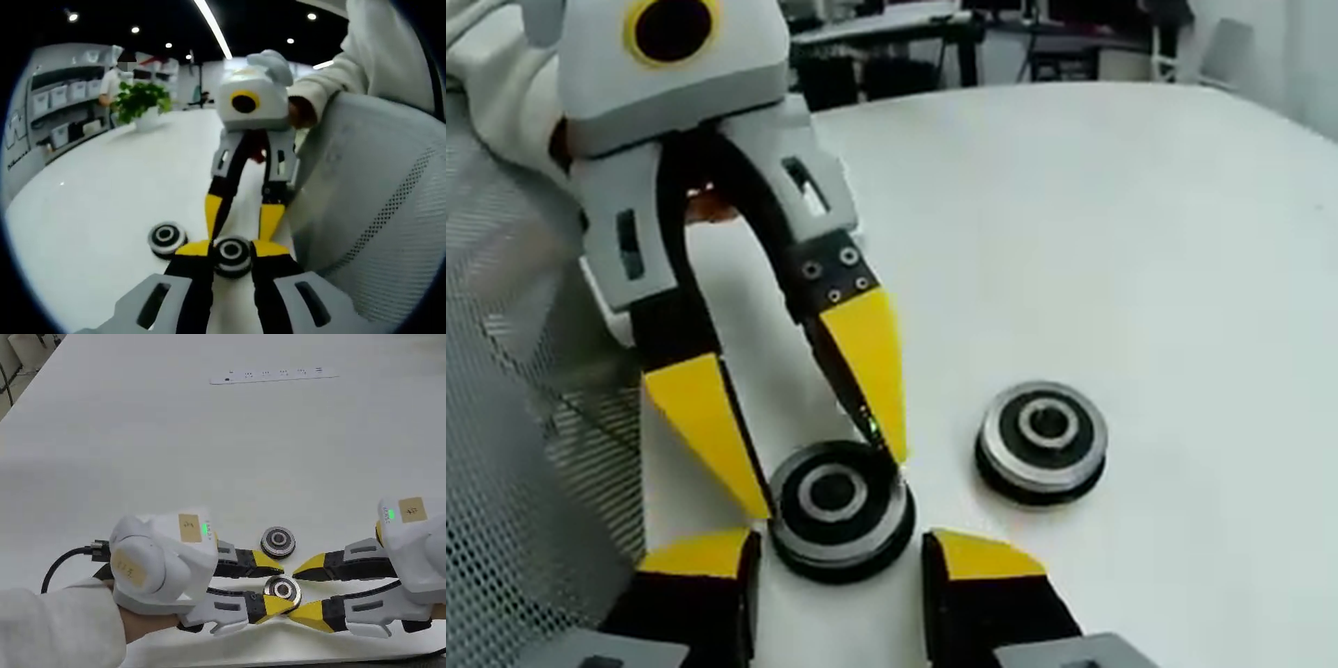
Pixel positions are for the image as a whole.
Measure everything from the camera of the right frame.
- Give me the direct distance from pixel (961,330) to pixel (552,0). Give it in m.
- 0.205 metres or so.
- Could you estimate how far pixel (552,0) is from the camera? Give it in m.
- I'd estimate 0.084 metres.
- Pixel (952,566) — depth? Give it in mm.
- About 91 millimetres from the camera.
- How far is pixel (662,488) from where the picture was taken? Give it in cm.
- It's roughly 14.5 centimetres from the lens.
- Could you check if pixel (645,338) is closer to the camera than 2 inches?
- no
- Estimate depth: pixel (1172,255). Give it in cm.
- Depth: 24.2 centimetres.
